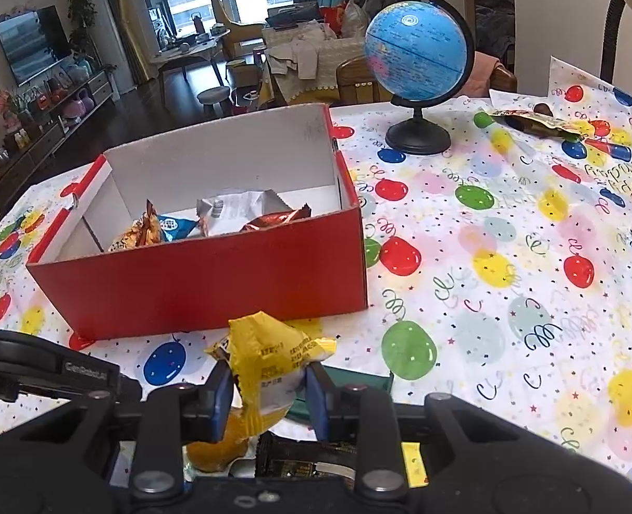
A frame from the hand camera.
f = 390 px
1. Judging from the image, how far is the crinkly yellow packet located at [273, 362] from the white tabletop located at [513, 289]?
0.9 feet.
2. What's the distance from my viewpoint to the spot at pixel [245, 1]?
13.3 feet.
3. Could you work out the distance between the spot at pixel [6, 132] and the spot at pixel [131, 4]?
8.0 feet.
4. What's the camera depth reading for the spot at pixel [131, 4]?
11.9 feet.
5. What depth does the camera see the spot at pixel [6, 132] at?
7.8 feet.
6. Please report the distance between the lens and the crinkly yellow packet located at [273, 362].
0.4 feet.
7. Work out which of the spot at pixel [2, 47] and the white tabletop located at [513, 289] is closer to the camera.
The white tabletop located at [513, 289].
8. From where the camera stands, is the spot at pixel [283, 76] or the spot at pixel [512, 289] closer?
The spot at pixel [512, 289].
